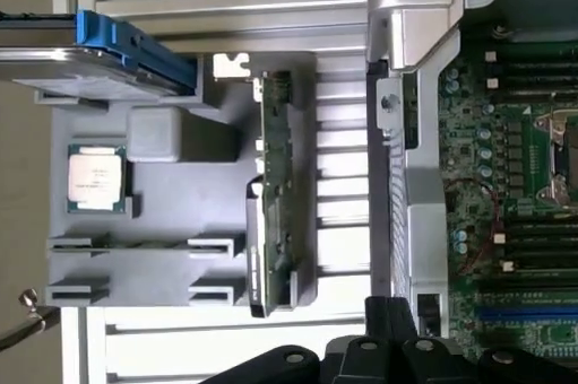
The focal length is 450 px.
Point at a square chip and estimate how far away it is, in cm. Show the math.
Location: (97, 177)
Edges: (96, 146), (96, 210)
Size in pixels = 210 − 146 = 64 px
Physical size ≈ 5.1 cm
Distance from the camera = focal length × physical size ÷ size in pixels = 450 × 5.1 ÷ 64 = 35.9 cm
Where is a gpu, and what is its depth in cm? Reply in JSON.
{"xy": [276, 165], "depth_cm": 29.8}
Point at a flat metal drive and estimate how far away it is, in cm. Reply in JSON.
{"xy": [49, 59], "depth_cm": 22.3}
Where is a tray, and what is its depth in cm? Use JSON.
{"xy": [163, 209], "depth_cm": 36.1}
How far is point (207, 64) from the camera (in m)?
0.337
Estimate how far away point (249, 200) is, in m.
0.283
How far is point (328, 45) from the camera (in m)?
0.369
